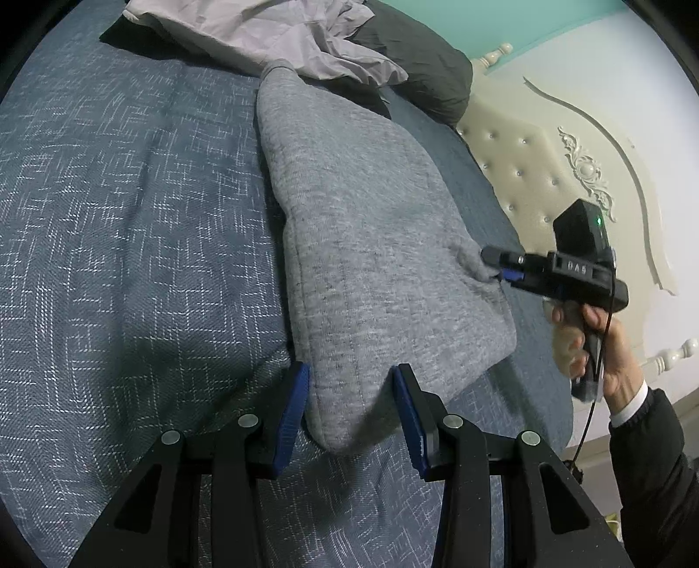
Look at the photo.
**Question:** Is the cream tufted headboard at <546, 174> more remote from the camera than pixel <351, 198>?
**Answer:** yes

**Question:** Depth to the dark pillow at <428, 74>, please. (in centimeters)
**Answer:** Estimated at 58.3 centimeters.

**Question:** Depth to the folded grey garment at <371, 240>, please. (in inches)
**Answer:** Somewhere near 5.7 inches.

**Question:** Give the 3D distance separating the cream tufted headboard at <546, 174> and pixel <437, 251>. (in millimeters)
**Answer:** 840 millimeters

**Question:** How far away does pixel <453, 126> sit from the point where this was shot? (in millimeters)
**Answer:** It's 809 millimeters away.

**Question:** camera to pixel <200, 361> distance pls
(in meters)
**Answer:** Around 0.103 meters.

